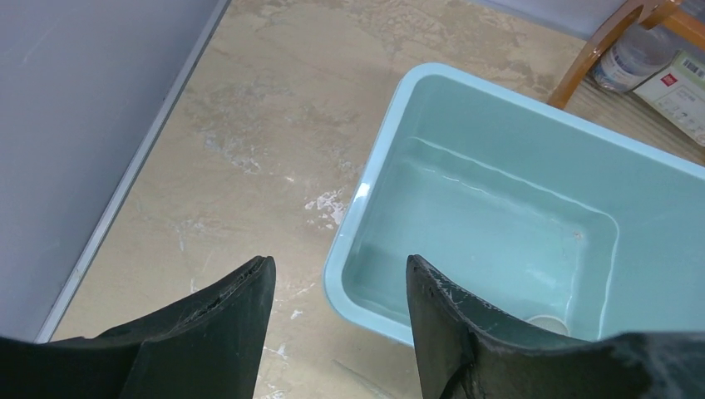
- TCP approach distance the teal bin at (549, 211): 19 cm.
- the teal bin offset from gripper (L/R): Right by 23 cm.
